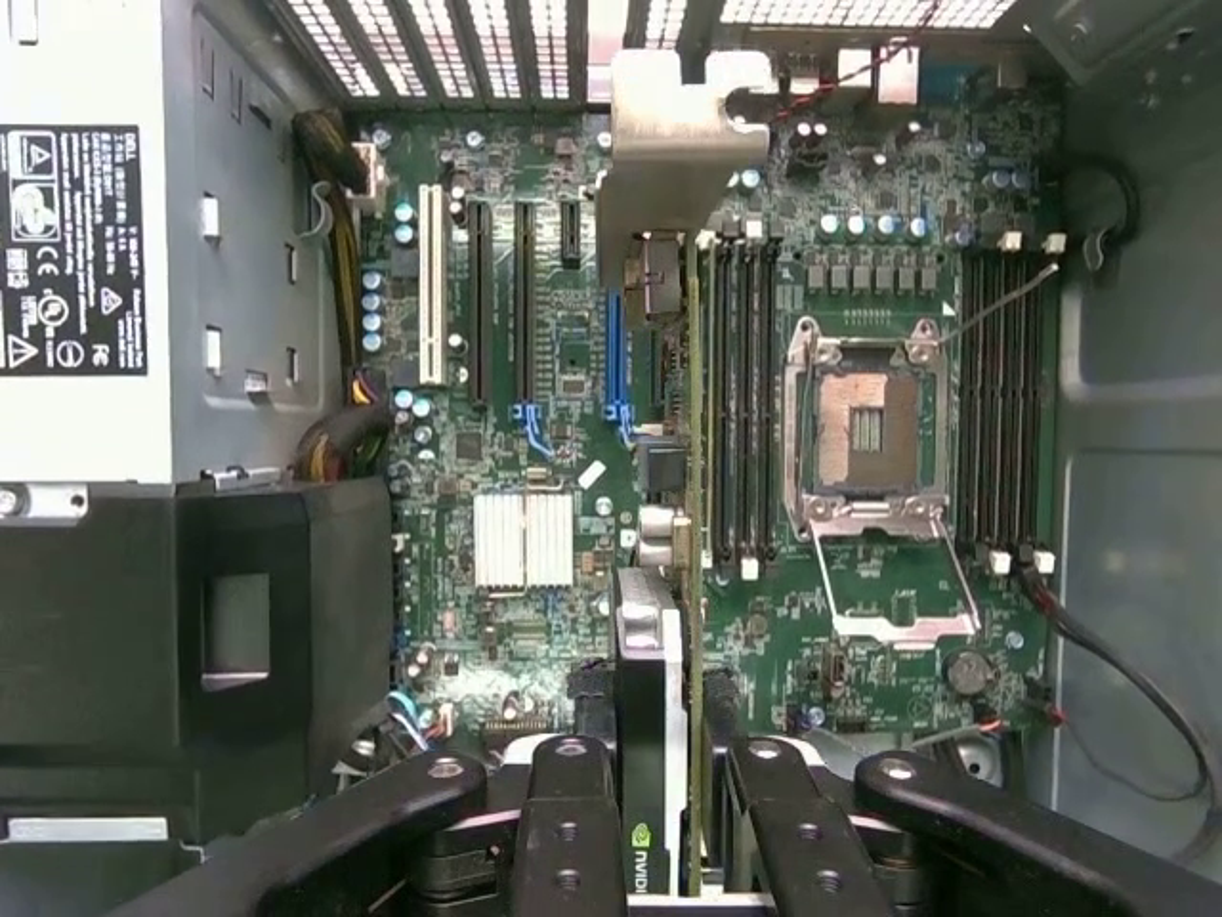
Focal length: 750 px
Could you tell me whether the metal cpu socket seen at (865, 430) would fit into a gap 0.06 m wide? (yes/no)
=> No
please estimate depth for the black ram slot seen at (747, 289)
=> Maybe 0.341 m.
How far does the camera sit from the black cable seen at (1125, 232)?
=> It's roughly 0.309 m from the lens.
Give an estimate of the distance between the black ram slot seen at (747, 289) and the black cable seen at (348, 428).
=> ~0.184 m
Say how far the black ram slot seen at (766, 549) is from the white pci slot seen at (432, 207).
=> That's roughly 0.210 m.
